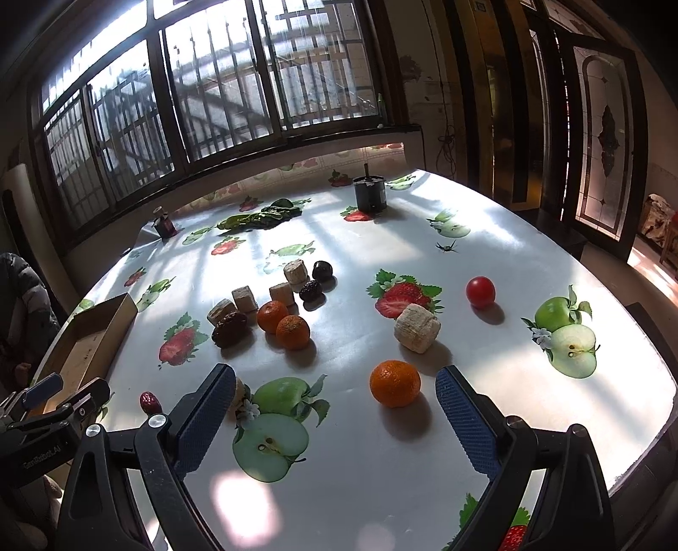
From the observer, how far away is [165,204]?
4.021ft

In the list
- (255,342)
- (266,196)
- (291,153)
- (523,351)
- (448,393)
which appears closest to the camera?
(448,393)

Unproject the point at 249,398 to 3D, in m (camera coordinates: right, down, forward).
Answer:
(-0.072, 0.089, 0.199)

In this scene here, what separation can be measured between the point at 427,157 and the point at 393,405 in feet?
4.917

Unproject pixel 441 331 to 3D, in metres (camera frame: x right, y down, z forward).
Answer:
(0.095, 0.035, 0.217)

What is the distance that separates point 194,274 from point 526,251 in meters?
0.497

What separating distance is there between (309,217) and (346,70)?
1.209 metres

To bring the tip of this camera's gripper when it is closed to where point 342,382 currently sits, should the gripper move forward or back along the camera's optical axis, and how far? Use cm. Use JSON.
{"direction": "forward", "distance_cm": 6.9}

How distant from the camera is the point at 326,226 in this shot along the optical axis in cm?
45.0

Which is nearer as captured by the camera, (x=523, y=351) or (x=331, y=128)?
(x=523, y=351)

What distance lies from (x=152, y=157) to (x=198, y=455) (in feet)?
5.893

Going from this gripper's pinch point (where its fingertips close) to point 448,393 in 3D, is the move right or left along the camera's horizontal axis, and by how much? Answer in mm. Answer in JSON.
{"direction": "right", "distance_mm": 46}

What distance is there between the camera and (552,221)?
88.6 centimetres

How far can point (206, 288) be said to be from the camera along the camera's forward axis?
0.359 m

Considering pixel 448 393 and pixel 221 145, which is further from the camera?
pixel 221 145

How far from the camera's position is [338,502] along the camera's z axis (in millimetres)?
123

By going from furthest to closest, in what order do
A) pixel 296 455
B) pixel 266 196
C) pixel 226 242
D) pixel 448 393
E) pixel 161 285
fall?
pixel 266 196 > pixel 226 242 > pixel 161 285 > pixel 296 455 > pixel 448 393

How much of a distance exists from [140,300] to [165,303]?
0.093 meters

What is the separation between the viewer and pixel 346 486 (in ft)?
0.432

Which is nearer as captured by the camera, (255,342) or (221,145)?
(255,342)

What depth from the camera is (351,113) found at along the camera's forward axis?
1206mm

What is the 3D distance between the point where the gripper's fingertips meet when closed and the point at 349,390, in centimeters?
7.4

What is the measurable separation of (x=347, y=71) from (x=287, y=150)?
59.3cm

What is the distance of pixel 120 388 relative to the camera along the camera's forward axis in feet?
0.723

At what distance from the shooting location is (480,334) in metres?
0.203

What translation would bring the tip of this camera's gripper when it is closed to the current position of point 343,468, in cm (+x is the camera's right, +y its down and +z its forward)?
(0.5, 7.8, 1.3)

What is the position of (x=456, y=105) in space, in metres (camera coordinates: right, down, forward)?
(0.674, -1.039, 1.047)
